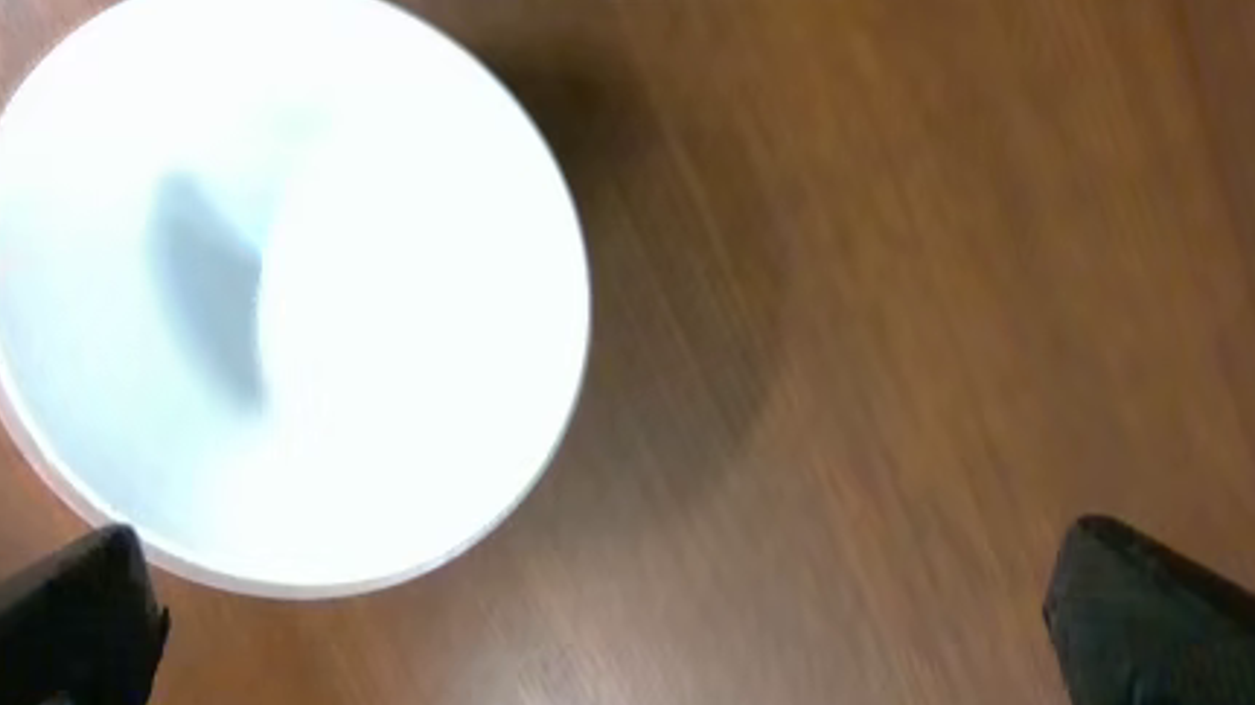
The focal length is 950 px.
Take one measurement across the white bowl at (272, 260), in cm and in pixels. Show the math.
Actual size ≈ 12.9 cm
Edge pixels: (2, 120), (554, 451)
Apparent size = √((554 - 2)² + (451 - 120)²) = 644 px
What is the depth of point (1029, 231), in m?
0.21
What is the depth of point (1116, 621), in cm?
8.5
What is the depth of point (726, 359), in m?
0.22
